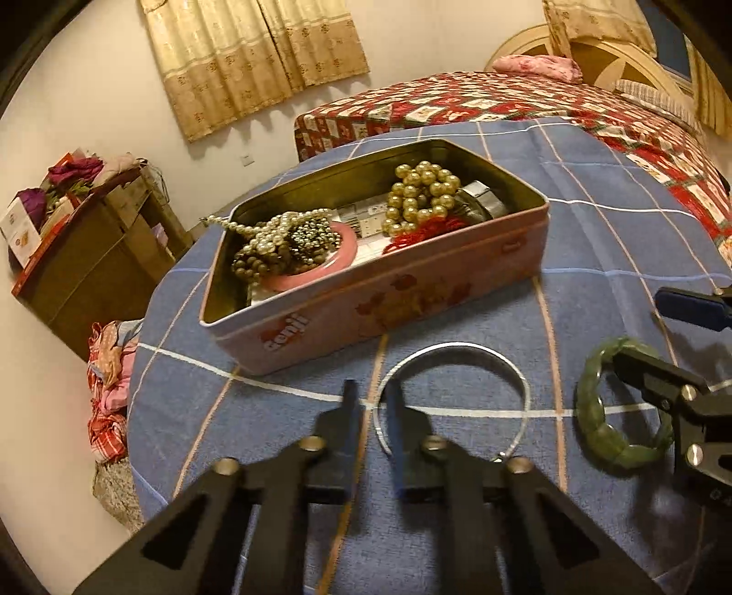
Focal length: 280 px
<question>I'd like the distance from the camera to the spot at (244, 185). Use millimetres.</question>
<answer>1847mm, roughly.</answer>
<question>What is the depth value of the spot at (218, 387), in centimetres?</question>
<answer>Maybe 15.0cm.</answer>
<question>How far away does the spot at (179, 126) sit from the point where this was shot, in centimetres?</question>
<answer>I'd estimate 126.6cm.</answer>
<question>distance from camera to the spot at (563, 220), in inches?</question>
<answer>Maybe 6.9in.</answer>
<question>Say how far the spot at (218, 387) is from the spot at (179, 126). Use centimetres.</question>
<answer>roughly 212.3cm</answer>
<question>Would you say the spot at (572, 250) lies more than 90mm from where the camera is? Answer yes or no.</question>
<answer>Yes</answer>
